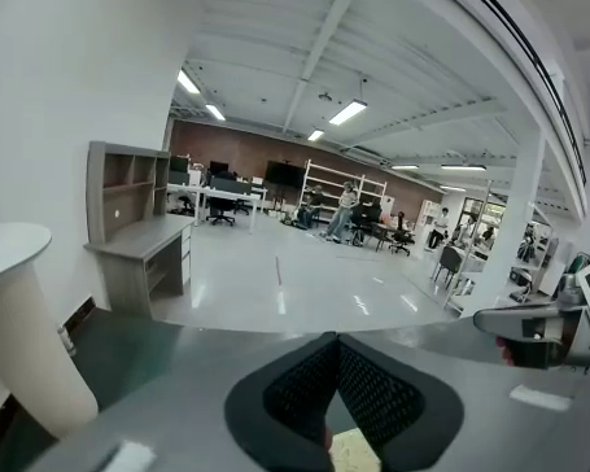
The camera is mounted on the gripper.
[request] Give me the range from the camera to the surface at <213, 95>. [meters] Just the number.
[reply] 3.78
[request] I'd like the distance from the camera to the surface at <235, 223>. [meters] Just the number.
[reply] 4.49
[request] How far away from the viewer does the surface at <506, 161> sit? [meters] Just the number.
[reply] 2.29
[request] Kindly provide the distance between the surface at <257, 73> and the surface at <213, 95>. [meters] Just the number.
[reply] 1.79
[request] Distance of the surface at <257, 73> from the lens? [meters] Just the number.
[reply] 2.60
